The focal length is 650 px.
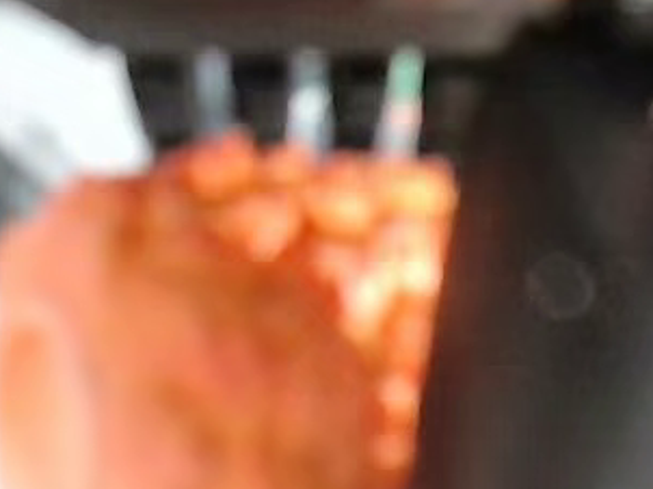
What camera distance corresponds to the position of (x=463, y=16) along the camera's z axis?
6.5cm

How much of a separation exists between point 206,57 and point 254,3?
3.4 cm

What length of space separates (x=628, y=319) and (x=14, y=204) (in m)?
0.318

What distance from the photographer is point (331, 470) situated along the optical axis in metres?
0.082

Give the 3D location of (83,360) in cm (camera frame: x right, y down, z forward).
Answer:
(-3.2, 1.5, 8.6)

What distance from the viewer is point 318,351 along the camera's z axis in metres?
0.087

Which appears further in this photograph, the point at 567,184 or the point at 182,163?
the point at 182,163

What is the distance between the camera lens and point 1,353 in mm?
95

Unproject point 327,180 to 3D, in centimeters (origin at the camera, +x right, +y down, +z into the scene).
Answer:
(0.0, -1.1, 11.6)

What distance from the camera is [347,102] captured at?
0.417 ft

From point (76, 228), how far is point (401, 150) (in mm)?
70

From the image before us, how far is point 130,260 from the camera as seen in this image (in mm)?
87

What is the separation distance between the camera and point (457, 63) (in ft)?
0.254

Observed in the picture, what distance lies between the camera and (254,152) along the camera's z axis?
0.120 meters

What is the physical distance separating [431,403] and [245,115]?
2.70 inches

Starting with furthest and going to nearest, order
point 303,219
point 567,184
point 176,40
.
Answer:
point 303,219, point 176,40, point 567,184

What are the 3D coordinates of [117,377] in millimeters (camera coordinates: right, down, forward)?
(-27, 17, 83)

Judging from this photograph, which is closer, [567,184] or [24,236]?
[567,184]

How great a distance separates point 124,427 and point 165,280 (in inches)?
0.76

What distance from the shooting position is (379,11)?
6.8 cm

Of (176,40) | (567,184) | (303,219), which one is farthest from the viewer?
(303,219)

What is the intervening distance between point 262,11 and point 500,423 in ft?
0.157

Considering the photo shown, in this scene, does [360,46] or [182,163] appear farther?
[182,163]
